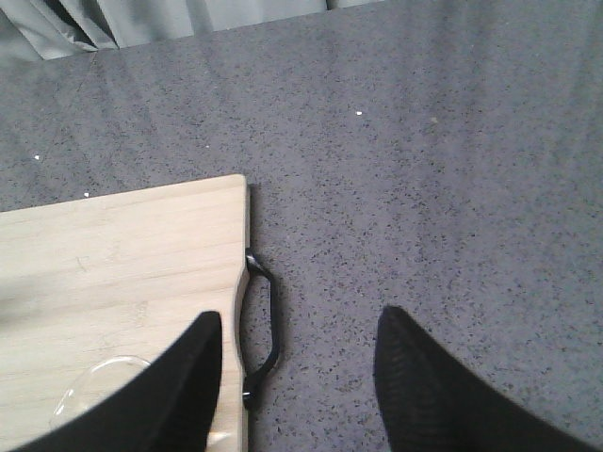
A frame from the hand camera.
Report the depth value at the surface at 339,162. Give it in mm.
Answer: about 416 millimetres
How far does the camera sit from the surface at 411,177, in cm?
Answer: about 39 centimetres
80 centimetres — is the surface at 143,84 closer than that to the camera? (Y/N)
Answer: Y
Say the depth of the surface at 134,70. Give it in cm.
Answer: about 60 centimetres
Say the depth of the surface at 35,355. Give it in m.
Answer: about 0.30 metres
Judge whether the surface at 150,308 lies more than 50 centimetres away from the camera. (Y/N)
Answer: N
